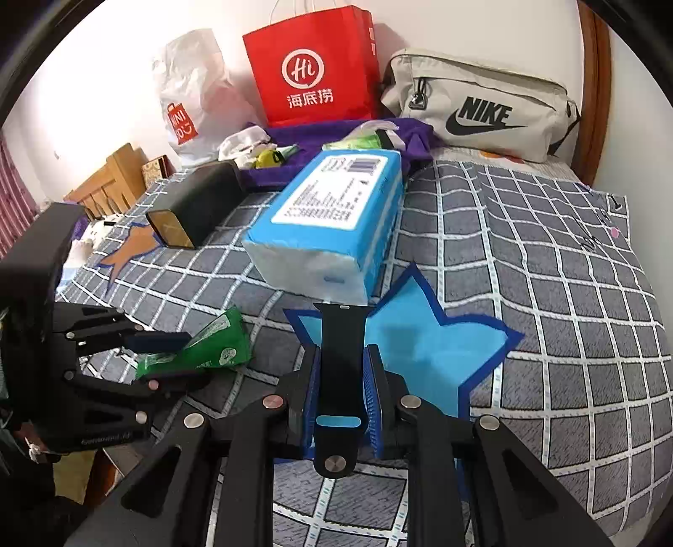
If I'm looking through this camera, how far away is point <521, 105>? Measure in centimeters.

Roughly 26.9 centimetres.

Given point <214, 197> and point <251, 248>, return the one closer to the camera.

Point <251, 248>.

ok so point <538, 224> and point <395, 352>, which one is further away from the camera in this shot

Point <538, 224>.

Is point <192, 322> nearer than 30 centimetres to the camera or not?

Yes.

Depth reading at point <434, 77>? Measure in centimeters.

Roughly 30.4 centimetres.

